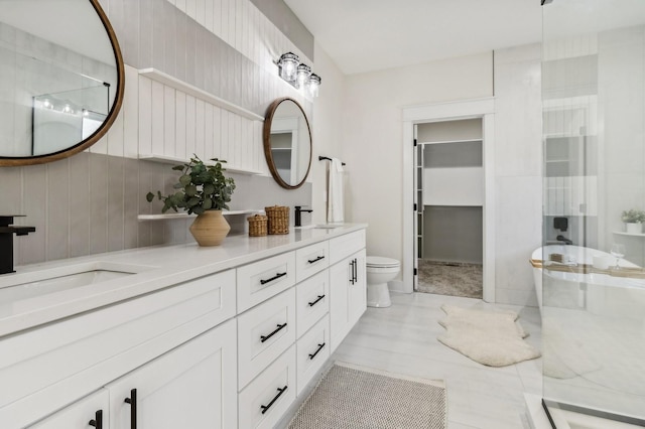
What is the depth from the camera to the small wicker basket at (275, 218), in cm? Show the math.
Edges: (276, 205), (276, 235)
Physical span parallel to the image plane: about 18.2 cm
Span in pixels = 235 - 205 = 30 px
Focal length: about 320 px
Depth = focal length * physical span / span in pixels = 320 * 18.2 / 30 = 194.1 cm
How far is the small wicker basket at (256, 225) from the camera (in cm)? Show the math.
Edges: (257, 213), (257, 237)
Physical span parallel to the image plane: about 13.1 cm
Span in pixels = 237 - 213 = 24 px
Depth = focal length * physical span / span in pixels = 320 * 13.1 / 24 = 174.7 cm
